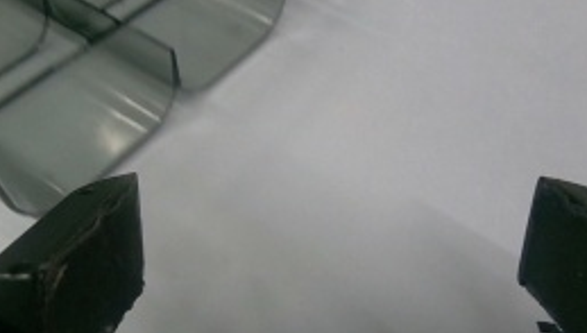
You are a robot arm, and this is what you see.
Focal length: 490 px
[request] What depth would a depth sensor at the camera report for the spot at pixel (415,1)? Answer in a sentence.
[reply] It's 0.215 metres away.
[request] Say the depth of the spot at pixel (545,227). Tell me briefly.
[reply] Somewhere near 0.088 metres.
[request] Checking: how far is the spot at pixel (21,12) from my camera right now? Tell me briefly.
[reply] Close to 0.189 metres.
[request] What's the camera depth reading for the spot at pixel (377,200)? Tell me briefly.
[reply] About 0.151 metres from the camera.
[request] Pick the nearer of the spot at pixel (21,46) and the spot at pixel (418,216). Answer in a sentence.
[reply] The spot at pixel (418,216) is nearer.
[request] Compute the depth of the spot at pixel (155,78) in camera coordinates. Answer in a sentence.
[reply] The depth is 0.159 metres.
